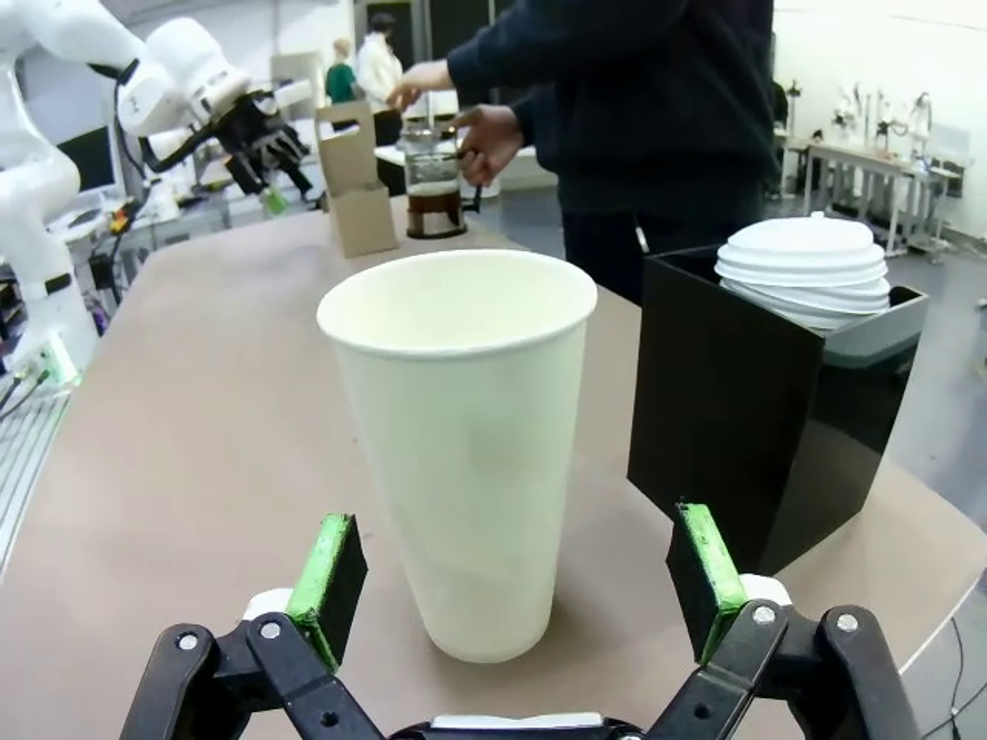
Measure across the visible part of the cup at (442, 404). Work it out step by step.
True span ≈ 14.1 cm
Edge pixels: (414, 596), (465, 250)
Span in pixels = √((465 - 414)² + (596 - 250)²) = 350 px
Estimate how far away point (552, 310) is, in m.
0.199
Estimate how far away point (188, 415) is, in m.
0.430
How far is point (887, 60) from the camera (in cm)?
446.4
